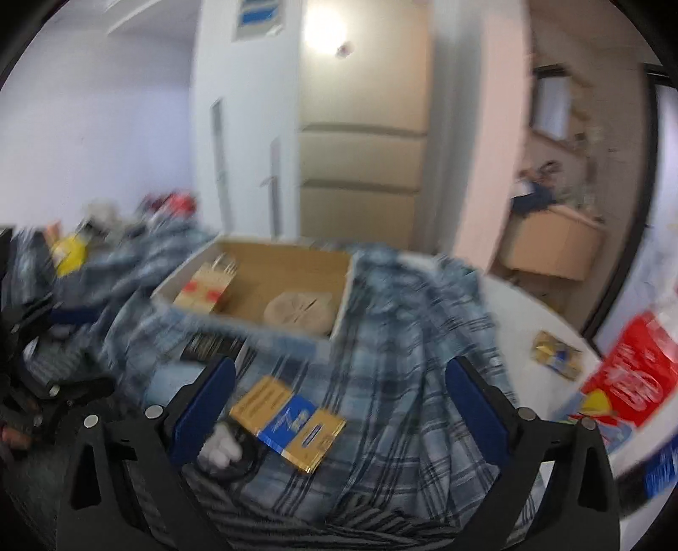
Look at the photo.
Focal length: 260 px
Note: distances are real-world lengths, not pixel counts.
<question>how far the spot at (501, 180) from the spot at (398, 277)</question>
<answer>Approximately 103.6 cm</answer>
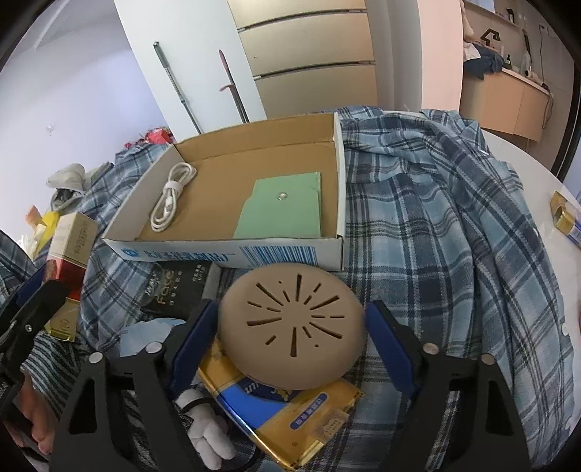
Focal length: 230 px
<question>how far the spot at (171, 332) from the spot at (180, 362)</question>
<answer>Approximately 1.6 cm</answer>
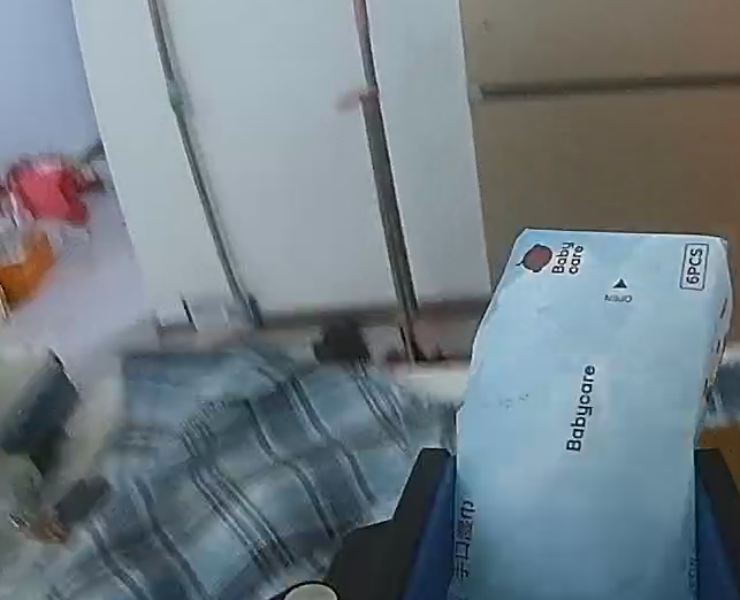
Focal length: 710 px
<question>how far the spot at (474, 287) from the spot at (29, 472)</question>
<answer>Approximately 142.0 cm</answer>
